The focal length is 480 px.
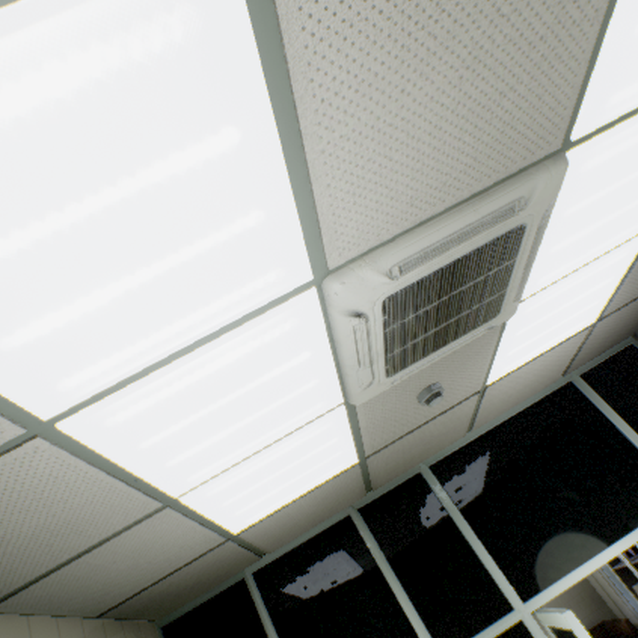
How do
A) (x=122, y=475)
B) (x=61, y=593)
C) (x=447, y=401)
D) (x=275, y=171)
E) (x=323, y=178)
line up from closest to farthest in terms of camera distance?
(x=275, y=171) < (x=323, y=178) < (x=122, y=475) < (x=61, y=593) < (x=447, y=401)

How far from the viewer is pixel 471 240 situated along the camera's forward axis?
177cm

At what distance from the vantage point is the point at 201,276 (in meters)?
1.34

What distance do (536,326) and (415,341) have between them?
1.26 meters

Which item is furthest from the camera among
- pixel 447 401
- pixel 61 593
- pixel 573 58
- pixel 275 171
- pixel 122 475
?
pixel 447 401

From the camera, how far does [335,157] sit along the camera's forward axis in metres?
1.28

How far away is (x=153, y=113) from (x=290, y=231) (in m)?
0.51

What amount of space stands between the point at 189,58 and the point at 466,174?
986 mm

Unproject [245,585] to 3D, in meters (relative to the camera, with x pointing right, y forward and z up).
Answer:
(-0.60, 3.79, -2.17)

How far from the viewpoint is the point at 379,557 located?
3753mm

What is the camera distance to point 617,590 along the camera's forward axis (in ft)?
23.4

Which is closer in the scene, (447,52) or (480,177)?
(447,52)

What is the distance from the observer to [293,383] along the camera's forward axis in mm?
2032

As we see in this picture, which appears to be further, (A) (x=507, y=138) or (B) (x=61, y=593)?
(B) (x=61, y=593)

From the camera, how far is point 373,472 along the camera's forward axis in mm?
3626

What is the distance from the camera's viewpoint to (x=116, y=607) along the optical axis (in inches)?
118

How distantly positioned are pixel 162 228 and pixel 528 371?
325cm

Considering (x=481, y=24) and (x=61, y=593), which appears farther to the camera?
(x=61, y=593)

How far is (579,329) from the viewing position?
3530 mm

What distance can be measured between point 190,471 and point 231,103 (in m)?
1.64

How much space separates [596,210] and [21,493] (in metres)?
2.64

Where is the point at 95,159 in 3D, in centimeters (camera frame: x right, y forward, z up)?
(-45, 98, 32)

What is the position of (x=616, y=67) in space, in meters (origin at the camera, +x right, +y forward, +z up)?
(0.94, 1.59, 0.79)
